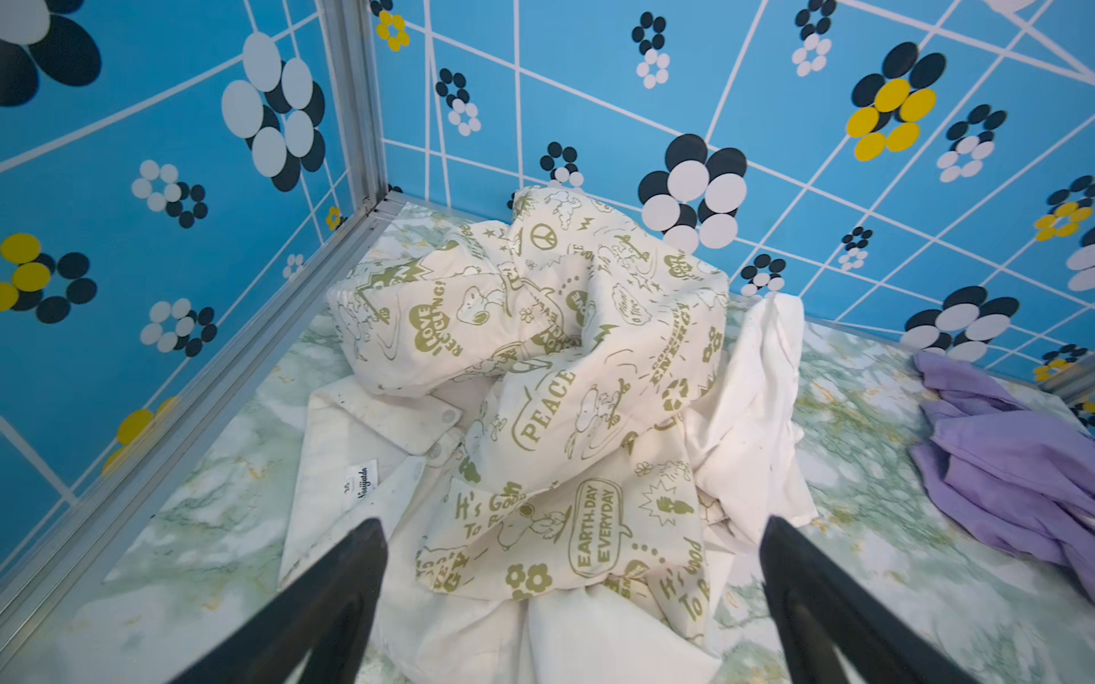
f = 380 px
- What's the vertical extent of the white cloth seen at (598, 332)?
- 15.8 centimetres
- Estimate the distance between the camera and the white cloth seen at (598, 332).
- 26.3 centimetres
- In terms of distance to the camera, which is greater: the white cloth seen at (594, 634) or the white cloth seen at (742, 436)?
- the white cloth seen at (742, 436)
